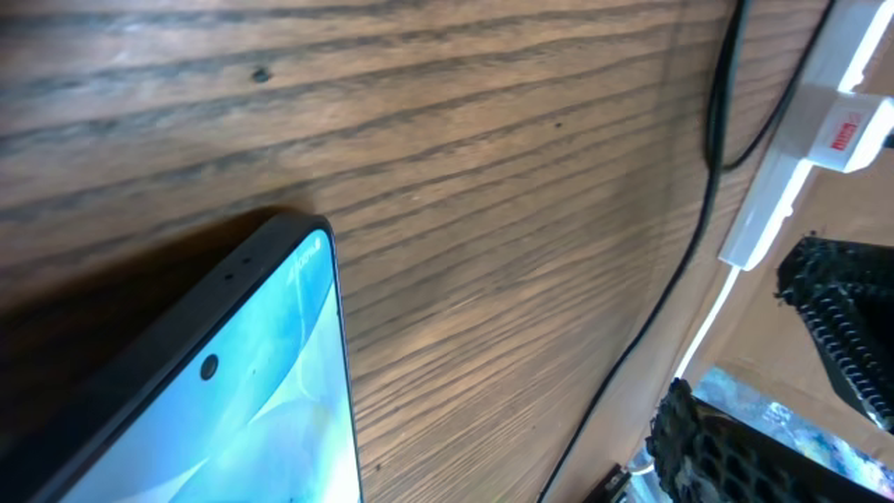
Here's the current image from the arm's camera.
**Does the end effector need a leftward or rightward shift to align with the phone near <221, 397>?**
Left

